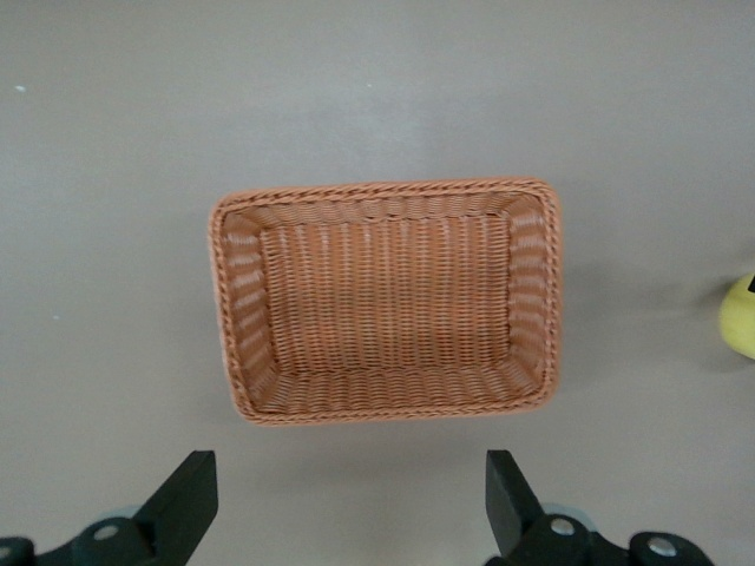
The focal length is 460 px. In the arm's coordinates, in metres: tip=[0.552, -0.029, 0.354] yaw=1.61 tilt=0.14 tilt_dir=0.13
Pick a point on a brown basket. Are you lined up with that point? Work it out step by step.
Brown basket: at (379, 301)
Where the gripper would land: (367, 273)
Gap right in the picture ~ 0.012 m
Gap up in the picture ~ -0.031 m
Picture right, in the arm's axes = (cos(yaw), sin(yaw)) = (cos(1.61), sin(1.61)) = (-0.039, 0.999)
Picture up, in the arm's axes = (-sin(yaw), cos(yaw)) = (-0.999, -0.039)
Move = gap right * picture right + gap up * picture up = 0.012 * (-0.039, 0.999) + (-0.031) * (-0.999, -0.039) = (0.031, 0.013) m
Goal = tip + move = (0.552, -0.029) + (0.031, 0.013) = (0.583, -0.016) m
Distance to move = sqrt(0.031**2 + 0.013**2) = 0.034 m
Lined up (within 0.02 m)? 0.034 >= 0.02, so no
